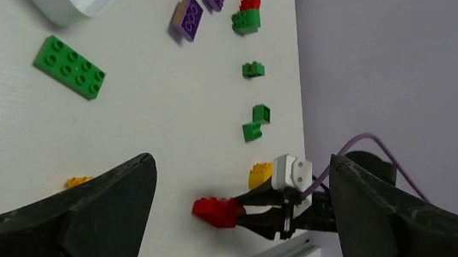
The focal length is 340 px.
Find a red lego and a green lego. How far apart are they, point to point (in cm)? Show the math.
Red lego: pixel (220, 212), depth ≈ 47.8 cm
Green lego: pixel (58, 60), depth ≈ 30.5 cm
Difference across the image ≈ 22.6 cm
Depth difference = 47.8 - 30.5 = 17.3 cm
Distance = sqrt(difference across the image^2 + depth difference^2) = sqrt(22.6^2 + 17.3^2) = 28.5 cm
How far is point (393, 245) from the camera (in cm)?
7.9
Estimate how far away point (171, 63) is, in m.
0.460
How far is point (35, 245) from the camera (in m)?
0.068
